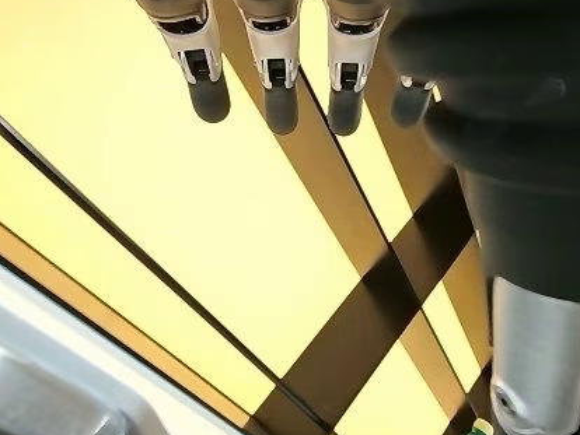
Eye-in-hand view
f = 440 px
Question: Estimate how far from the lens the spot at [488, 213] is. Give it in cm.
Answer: approx. 7.0 cm

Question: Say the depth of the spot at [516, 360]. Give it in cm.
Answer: approx. 8.3 cm

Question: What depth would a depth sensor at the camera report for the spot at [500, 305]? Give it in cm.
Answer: approx. 8.0 cm

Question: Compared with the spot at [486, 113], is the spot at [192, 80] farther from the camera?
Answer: yes

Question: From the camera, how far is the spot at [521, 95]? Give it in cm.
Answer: approx. 5.6 cm

